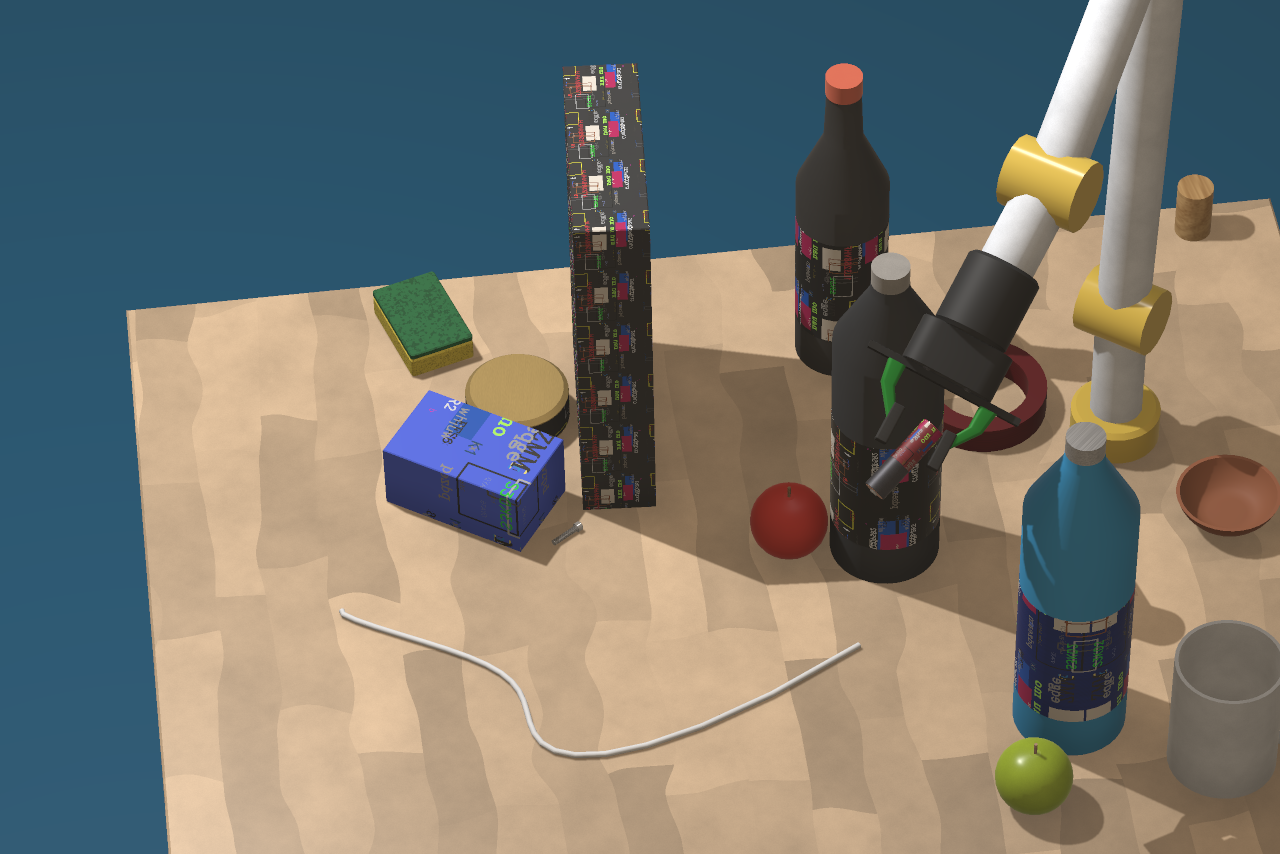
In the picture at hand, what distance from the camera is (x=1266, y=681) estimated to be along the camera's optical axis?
406.9 centimetres

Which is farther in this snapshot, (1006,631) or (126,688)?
(126,688)

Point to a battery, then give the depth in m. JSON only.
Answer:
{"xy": [903, 459], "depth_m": 3.901}

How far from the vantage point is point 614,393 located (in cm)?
419.3

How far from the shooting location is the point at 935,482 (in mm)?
4175

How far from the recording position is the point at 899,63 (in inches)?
218.59

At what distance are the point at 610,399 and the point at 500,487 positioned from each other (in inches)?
4.54

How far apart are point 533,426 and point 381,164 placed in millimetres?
1191

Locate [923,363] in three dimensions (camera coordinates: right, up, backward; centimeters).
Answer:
(20.8, 4.7, -389.9)

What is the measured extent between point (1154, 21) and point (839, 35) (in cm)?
159.1

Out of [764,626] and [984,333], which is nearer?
[984,333]

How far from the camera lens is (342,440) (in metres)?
4.35

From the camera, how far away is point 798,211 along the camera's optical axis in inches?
168.81

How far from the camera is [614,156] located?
4.12 meters

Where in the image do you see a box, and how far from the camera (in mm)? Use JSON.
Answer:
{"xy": [610, 285], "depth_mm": 4107}

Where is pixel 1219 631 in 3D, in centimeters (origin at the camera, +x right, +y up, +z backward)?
(44.2, -15.6, -405.2)

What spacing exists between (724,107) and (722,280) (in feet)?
3.48

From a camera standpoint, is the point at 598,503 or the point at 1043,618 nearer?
the point at 1043,618

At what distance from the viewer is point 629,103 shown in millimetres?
4163
